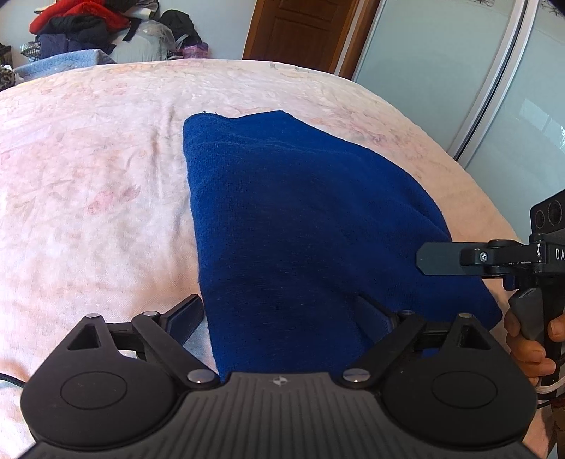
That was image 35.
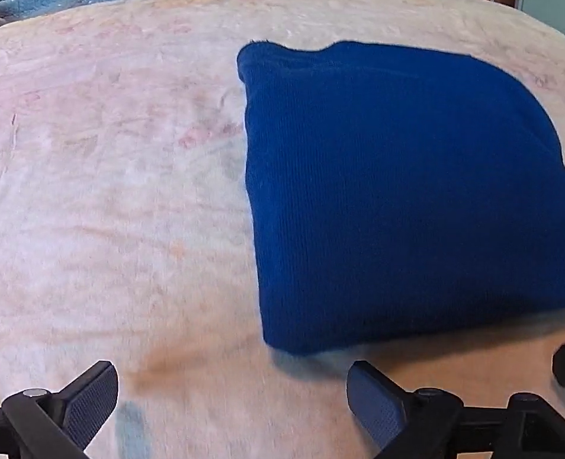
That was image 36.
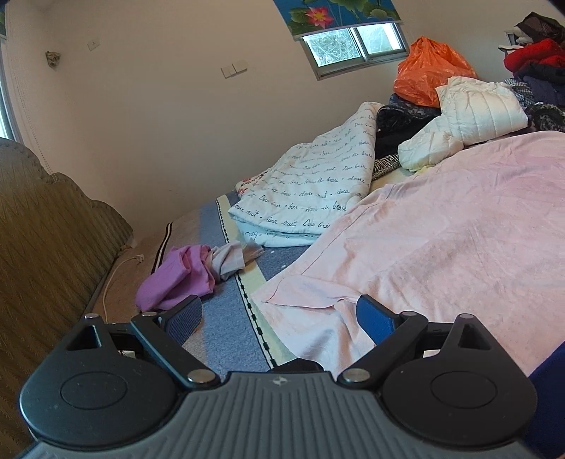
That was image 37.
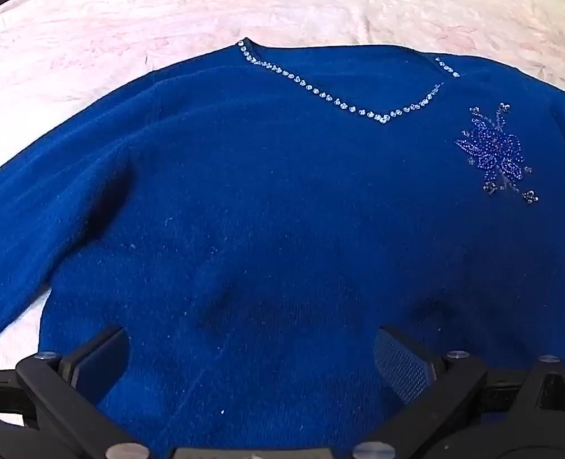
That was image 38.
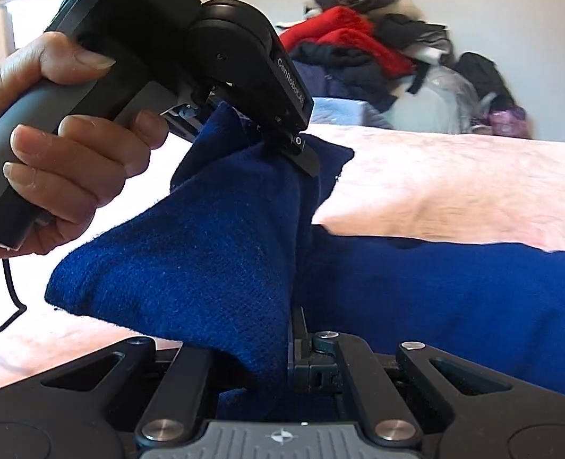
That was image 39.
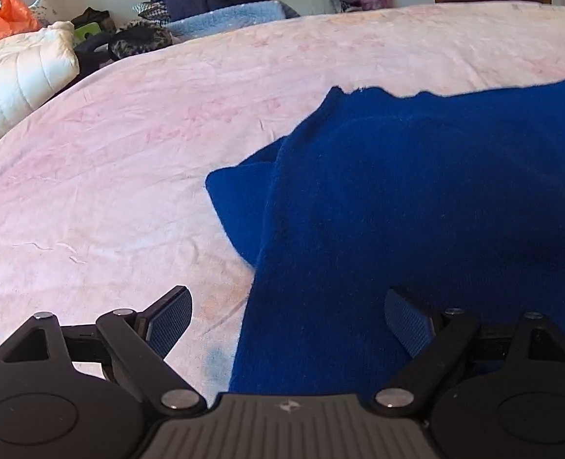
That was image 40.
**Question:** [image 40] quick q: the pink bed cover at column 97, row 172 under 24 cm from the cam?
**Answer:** No

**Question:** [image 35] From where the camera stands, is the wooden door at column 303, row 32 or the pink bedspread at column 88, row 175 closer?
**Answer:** The pink bedspread

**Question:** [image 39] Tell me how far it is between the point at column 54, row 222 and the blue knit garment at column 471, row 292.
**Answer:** 24.2 cm

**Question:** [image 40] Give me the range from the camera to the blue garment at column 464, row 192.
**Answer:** 18.5 cm

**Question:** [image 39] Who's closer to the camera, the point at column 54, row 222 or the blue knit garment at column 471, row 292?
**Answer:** The point at column 54, row 222

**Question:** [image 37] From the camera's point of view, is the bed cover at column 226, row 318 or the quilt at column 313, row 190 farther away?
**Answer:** The quilt

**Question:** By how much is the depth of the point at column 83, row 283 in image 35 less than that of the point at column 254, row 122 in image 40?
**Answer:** 19.6 cm

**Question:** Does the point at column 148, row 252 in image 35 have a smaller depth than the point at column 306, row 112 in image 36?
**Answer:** Yes

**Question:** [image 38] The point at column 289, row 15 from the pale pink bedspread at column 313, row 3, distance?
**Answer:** 5.6 cm

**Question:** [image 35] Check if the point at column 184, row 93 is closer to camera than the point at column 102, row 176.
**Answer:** No

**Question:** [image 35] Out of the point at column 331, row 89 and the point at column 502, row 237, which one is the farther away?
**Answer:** The point at column 331, row 89

